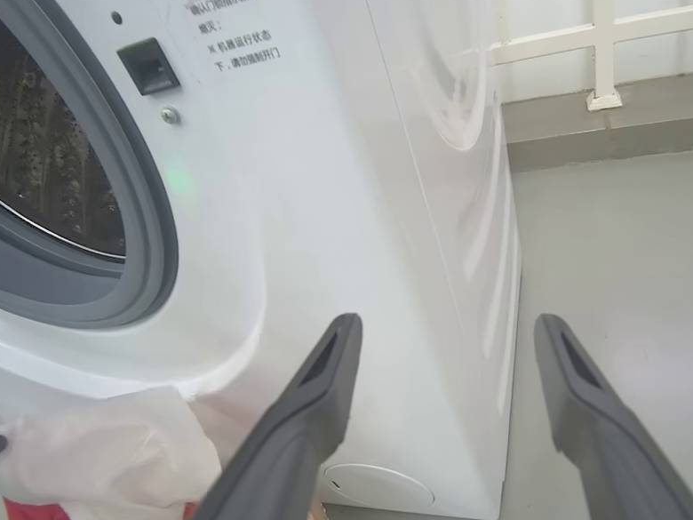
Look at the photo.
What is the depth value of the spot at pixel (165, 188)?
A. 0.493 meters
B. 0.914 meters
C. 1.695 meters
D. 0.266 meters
D.

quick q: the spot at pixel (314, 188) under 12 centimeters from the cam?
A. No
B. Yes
A.

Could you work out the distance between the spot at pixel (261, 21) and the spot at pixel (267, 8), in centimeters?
0.6 centimeters

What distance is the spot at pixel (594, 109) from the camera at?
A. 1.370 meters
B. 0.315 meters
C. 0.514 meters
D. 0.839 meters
D.

